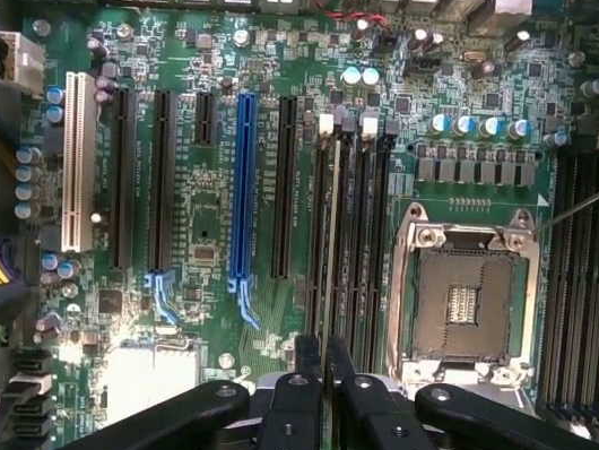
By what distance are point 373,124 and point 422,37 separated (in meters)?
0.049

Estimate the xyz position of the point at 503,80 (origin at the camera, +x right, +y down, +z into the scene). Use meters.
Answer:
(0.103, -0.073, 0.228)

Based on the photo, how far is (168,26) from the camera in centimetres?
21.7

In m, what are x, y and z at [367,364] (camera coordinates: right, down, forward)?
(0.035, 0.071, 0.228)

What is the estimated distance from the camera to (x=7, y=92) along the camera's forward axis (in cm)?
20.8

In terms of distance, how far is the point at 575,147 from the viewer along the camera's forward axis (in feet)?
0.729

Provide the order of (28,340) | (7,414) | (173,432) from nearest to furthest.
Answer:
1. (173,432)
2. (7,414)
3. (28,340)

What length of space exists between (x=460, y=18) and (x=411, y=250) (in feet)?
0.383

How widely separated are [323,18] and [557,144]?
0.131 meters

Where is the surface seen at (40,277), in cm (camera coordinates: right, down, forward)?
(-12.7, 2.6, 21.1)

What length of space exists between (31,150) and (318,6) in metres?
0.157

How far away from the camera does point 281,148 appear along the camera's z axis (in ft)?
0.719

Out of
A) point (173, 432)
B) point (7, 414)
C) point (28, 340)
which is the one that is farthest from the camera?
point (28, 340)

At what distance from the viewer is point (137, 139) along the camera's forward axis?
220 millimetres

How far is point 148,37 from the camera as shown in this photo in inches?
8.55

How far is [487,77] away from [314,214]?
0.366 feet

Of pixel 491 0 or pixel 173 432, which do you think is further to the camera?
pixel 491 0

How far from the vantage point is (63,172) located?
0.715ft

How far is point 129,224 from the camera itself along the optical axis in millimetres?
217

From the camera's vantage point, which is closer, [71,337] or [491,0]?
[491,0]

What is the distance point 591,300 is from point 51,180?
28.1 centimetres

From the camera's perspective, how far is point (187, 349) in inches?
8.84
